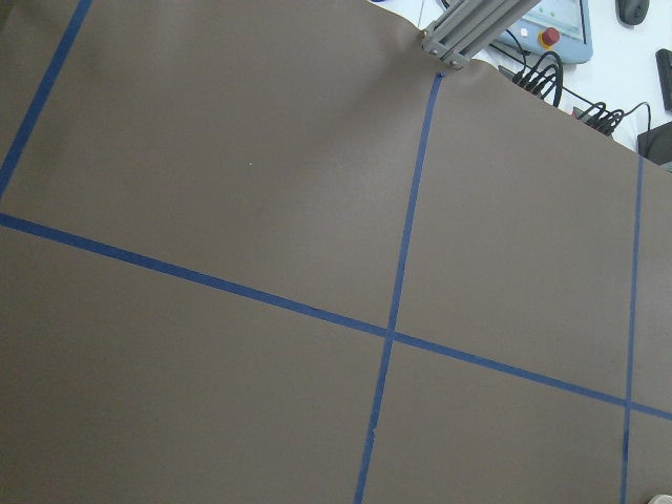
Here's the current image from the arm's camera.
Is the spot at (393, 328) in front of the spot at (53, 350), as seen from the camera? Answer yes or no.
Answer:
no
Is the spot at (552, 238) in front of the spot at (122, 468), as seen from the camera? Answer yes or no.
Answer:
no
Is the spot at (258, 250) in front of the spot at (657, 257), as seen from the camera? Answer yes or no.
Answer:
yes
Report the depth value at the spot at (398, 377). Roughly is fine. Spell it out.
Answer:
fifty-four centimetres
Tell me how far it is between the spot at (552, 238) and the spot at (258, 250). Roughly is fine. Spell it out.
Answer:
forty-two centimetres
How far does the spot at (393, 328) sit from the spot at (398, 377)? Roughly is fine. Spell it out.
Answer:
five centimetres
